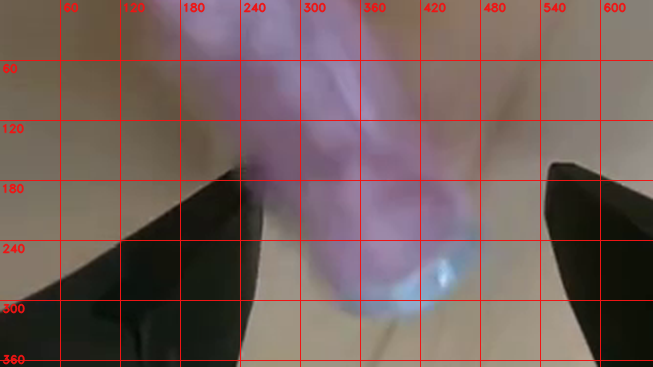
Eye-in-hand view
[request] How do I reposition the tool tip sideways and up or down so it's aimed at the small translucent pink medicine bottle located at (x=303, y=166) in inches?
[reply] Just 0.6 inches to the left and 0.4 inches up.
